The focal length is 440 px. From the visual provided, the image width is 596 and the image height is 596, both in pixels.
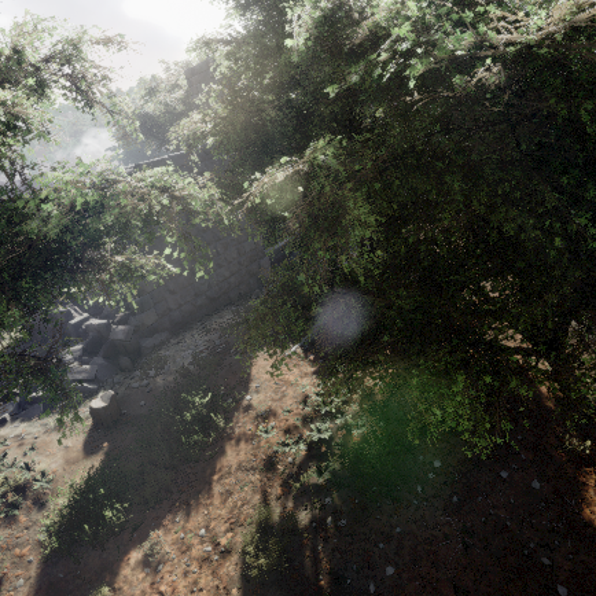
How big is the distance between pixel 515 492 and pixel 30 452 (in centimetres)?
847

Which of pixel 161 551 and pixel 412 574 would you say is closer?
pixel 412 574

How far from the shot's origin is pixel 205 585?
21.8 feet

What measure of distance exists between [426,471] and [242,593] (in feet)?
10.3

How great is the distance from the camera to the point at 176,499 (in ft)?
25.8

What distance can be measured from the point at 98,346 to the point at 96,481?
509cm

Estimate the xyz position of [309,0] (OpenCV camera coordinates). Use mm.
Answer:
(94, -2472, 3361)

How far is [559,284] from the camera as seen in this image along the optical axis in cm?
397

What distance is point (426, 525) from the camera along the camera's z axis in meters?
6.68

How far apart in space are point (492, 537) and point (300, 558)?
2658 millimetres

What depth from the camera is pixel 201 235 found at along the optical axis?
13.3 m

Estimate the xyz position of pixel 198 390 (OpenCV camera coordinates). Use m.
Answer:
(-2.07, 1.85, 9.49)

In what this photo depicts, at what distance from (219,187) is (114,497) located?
5.50 metres

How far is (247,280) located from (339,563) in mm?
9810

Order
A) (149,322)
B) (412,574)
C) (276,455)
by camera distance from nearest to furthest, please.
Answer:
(412,574) < (276,455) < (149,322)

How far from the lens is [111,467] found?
8.21 meters

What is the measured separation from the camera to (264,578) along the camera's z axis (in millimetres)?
6523

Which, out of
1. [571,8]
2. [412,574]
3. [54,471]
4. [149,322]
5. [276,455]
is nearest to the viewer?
[571,8]

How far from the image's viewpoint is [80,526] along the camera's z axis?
24.9 ft

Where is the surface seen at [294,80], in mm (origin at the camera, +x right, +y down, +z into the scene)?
(-82, -4917, 9331)

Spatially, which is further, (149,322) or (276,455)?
(149,322)

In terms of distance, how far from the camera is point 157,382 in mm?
10731

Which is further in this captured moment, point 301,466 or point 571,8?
point 301,466
